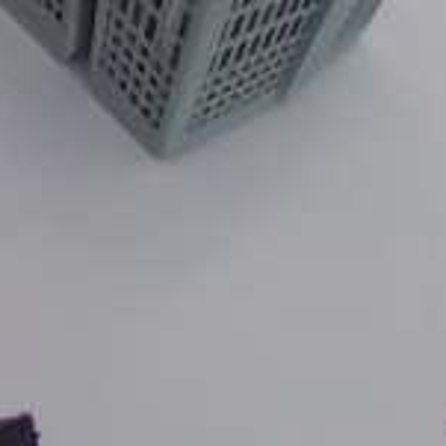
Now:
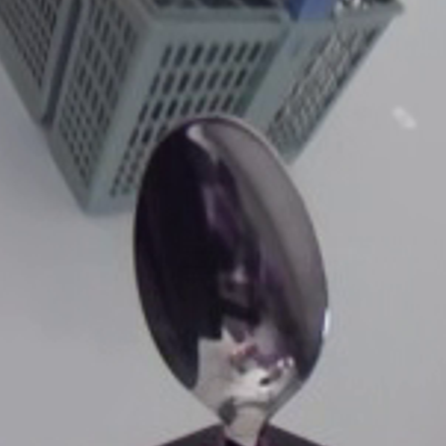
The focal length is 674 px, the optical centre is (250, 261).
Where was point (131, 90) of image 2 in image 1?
[209, 7]
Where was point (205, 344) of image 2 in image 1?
moved
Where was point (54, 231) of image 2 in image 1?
[131, 193]
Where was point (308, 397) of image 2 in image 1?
out of view
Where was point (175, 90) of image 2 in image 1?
out of view
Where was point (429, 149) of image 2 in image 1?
out of view
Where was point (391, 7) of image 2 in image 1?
out of view
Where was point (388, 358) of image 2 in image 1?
out of view
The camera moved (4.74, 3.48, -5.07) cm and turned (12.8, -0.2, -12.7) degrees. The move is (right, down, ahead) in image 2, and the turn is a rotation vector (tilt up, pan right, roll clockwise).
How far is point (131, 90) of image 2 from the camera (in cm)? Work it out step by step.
In image 1: (209, 7)
Lens distortion: too large to triangulate
Estimated depth ~ 25.3 cm
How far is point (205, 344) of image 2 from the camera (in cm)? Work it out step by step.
In image 1: it moved, so can't triangulate
Estimated depth ~ 10.4 cm
